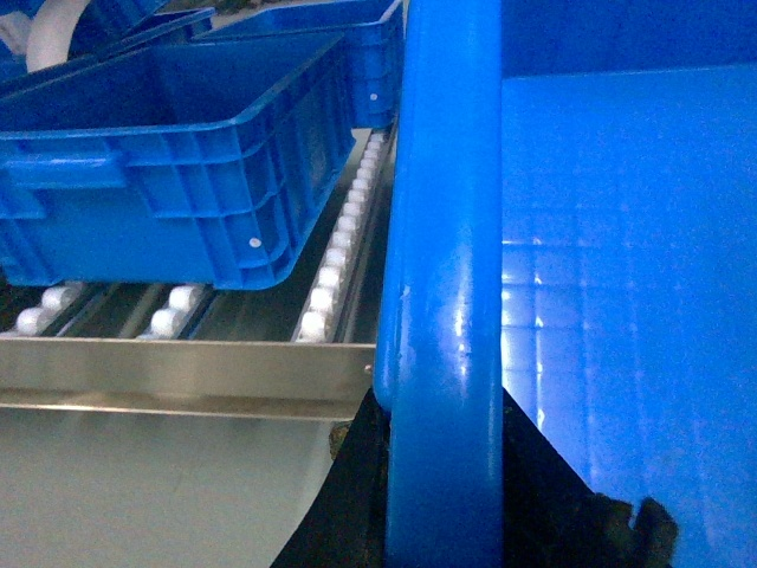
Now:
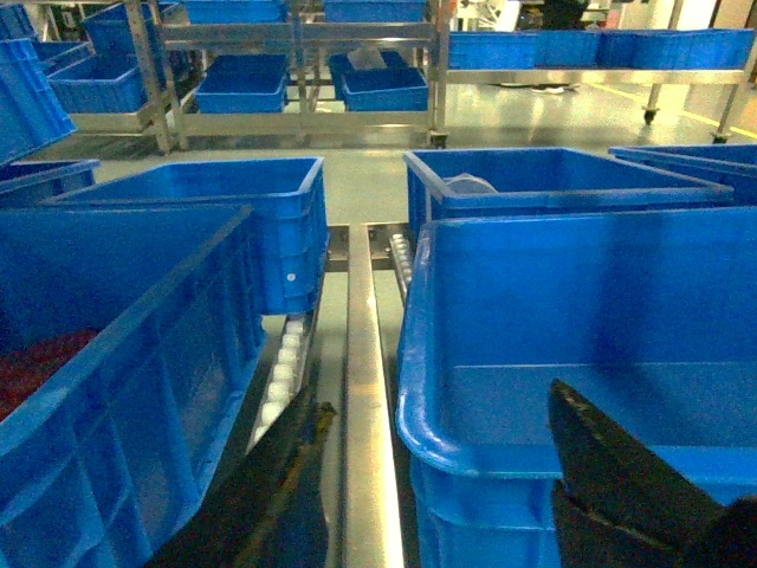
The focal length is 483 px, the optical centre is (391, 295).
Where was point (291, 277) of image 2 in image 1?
[374, 97]
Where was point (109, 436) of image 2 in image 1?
[276, 146]
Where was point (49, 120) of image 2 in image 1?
out of view
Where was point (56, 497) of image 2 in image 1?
[260, 162]
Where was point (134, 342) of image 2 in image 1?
[283, 101]
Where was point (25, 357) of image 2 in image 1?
hidden
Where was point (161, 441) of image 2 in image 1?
[297, 169]
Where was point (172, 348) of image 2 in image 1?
[300, 116]
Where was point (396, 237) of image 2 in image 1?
hidden
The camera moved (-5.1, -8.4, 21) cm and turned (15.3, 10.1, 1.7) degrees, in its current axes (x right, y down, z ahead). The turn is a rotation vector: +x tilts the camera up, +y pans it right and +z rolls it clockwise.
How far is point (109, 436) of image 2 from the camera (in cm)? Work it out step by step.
In image 1: (276, 146)
Lens distortion: small
Corrected for the turn = (276, 146) rotated by (-15.3, -10.1, -1.7) degrees = (186, 280)
Parallax in y = 280 - 436 = -156 px
Pixels from centre = 280 - 295 = -15 px
Depth = (focal length * move down - pixels from centre * move ahead) / parallax = (483 * (-8.4) - (-15) * 21) / (-156) = (-4057.2 - (-315)) / (-156) = -3742.2 / (-156) = 24.0 cm
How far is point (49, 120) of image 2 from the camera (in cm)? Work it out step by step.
In image 1: out of view, so can't triangulate
Estimated depth ≈ 83.4 cm
